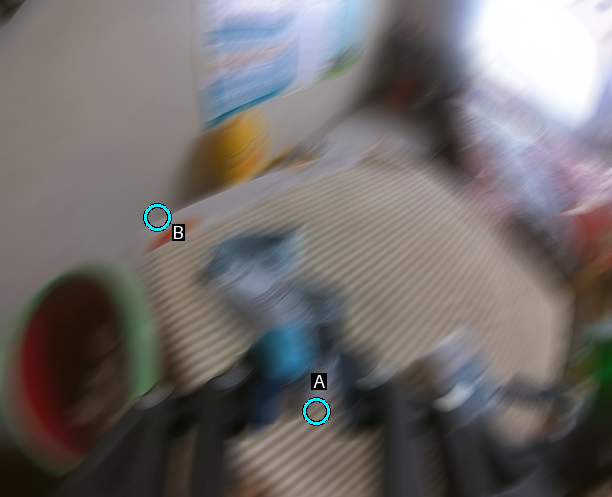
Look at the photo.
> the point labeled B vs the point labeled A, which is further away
The point labeled B
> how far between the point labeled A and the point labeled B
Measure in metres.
0.590 m
